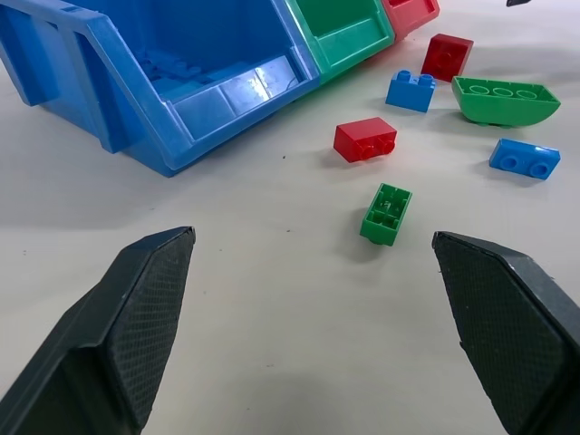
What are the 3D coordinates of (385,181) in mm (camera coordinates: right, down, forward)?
(56, -22, 206)

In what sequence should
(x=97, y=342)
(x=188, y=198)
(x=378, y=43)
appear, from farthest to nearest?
(x=378, y=43), (x=188, y=198), (x=97, y=342)

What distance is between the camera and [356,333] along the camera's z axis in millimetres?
132

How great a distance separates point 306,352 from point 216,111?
0.421 feet

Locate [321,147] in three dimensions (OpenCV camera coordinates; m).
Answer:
(0.022, -0.047, 0.233)

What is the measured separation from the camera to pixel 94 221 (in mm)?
176

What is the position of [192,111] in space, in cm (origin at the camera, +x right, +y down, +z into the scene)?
(-4.8, -5.4, 17.9)

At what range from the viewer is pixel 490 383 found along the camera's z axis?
75 mm

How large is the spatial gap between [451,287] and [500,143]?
0.523 feet

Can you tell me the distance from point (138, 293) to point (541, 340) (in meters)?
0.07

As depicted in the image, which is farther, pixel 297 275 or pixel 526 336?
pixel 297 275

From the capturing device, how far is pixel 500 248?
0.08 m

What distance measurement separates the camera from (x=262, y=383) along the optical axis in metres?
0.12

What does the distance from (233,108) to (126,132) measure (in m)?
0.06

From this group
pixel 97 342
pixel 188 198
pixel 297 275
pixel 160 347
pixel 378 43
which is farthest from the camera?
pixel 378 43

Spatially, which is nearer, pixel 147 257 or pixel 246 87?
pixel 147 257

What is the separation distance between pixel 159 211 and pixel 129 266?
118 mm

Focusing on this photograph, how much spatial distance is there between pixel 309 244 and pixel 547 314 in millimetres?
113

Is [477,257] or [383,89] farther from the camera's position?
[383,89]

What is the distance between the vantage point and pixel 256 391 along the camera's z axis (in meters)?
0.12

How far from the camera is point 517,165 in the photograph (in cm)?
21.1

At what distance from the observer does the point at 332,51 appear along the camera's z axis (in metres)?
0.26

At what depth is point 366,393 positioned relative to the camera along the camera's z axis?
0.11m
